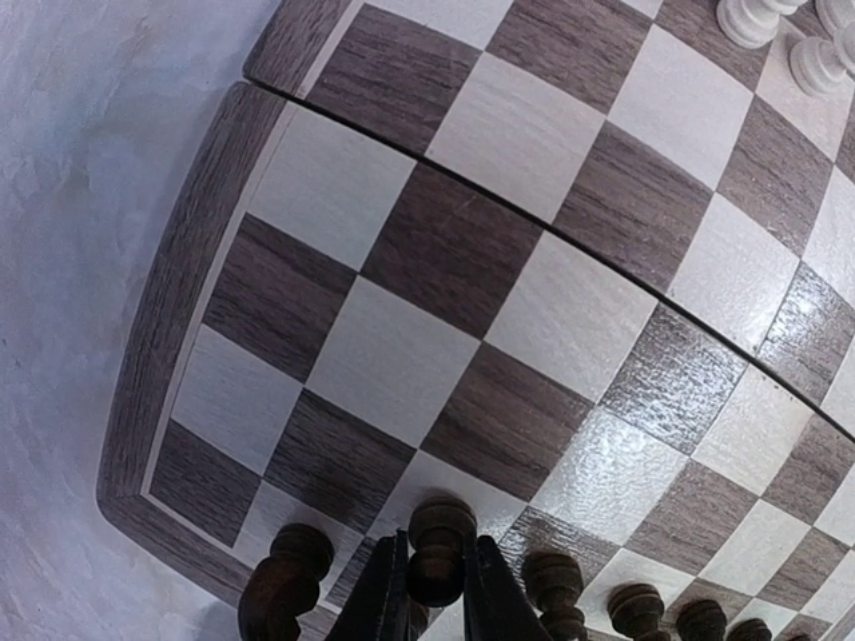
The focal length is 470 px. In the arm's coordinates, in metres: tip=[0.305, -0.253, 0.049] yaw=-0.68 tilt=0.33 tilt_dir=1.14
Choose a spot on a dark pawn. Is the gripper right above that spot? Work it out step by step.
Dark pawn: pixel (441, 524)
Spot straight below the gripper: (434, 554)
Error right in the picture ≈ 0.001 m
Error up in the picture ≈ 0.002 m
Picture right, in the arm's axes = (cos(yaw), sin(yaw)) = (cos(-0.68), sin(-0.68)) = (0.778, -0.629)
Picture up, in the arm's axes = (-sin(yaw), cos(yaw)) = (0.629, 0.778)
Move = error right · picture right + error up · picture up = 0.001 · (0.778, -0.629) + 0.002 · (0.629, 0.778) = (0.002, 0.001) m
Goal = tip + move = (0.305, -0.253) + (0.002, 0.001) = (0.307, -0.252) m
Distance to move = √(0.002² + 0.001²) = 0.002 m
Lined up (within 0.02 m)? 0.002 < 0.02, so yes
